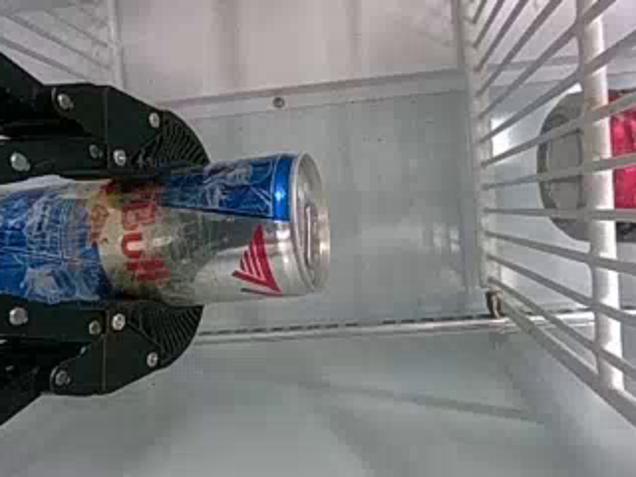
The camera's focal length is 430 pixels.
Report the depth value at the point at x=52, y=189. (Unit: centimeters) 17.9 centimeters or so.
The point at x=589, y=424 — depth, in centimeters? 16.0 centimeters or so.
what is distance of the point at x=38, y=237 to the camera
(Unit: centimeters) About 16.7 centimeters from the camera.
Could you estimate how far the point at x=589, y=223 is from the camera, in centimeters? The camera is 15.4 centimeters from the point at x=589, y=223.
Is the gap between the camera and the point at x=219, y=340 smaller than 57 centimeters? Yes.
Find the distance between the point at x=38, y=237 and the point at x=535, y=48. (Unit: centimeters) Around 33.0 centimeters.
